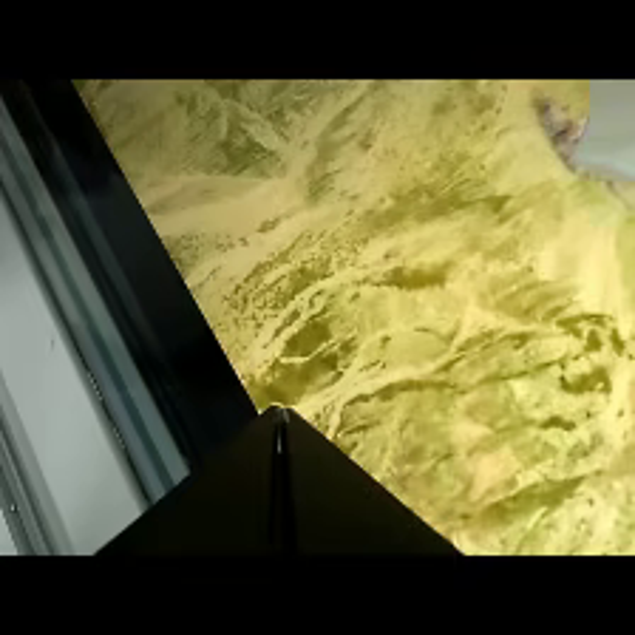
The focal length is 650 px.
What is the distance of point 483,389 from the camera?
43.3cm

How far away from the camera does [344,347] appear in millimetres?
469

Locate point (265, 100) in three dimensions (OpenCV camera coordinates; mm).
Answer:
(-10, -208, 544)

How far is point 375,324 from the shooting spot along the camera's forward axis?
464 millimetres

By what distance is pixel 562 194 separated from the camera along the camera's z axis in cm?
44.7

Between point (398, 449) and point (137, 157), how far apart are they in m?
0.34

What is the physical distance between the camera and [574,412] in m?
0.41

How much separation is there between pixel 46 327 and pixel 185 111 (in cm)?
22.2

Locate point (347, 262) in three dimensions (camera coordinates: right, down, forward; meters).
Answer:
(0.053, -0.064, 0.484)

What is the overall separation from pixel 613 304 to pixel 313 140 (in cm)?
25.5

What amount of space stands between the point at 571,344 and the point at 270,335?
0.21m

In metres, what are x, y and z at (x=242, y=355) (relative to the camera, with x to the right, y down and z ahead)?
(-0.026, 0.006, 0.493)

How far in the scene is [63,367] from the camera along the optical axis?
54.2 centimetres

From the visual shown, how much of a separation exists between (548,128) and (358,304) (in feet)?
0.60

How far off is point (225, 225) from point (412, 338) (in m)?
0.18

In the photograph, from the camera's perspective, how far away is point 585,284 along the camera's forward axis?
42.8 centimetres

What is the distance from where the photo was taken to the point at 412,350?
0.45 metres

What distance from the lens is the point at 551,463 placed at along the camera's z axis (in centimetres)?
41.2
